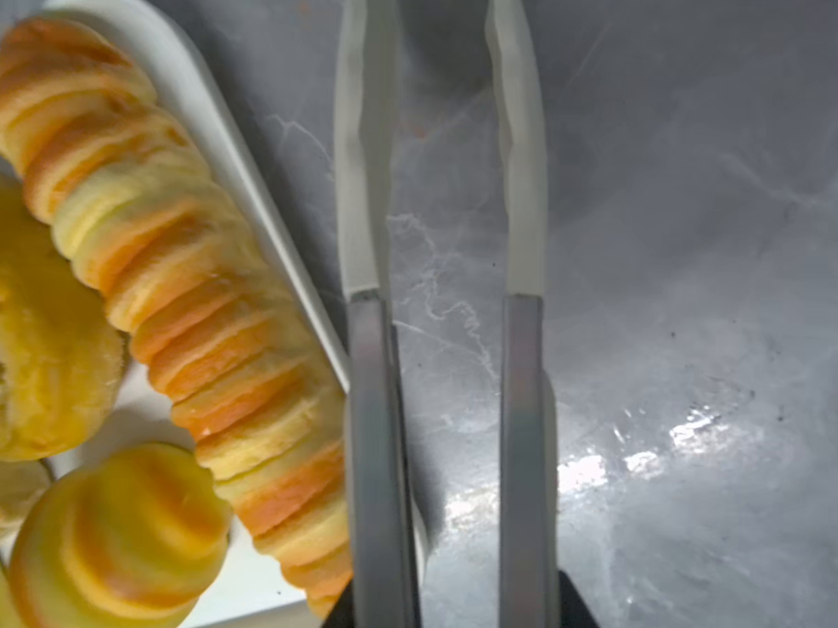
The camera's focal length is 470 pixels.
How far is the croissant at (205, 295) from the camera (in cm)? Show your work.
Actual span ≈ 4.6 cm
Edges: (130, 345), (262, 258)
Apparent span = sqrt((262 - 130)^2 + (345 - 258)^2) = 158 px
Distance from the camera = focal length * actual span / apparent span = 470 * 4.6 / 158 = 13.7 cm
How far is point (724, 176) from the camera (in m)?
0.126
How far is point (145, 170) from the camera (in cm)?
13.6
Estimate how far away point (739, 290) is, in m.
0.133
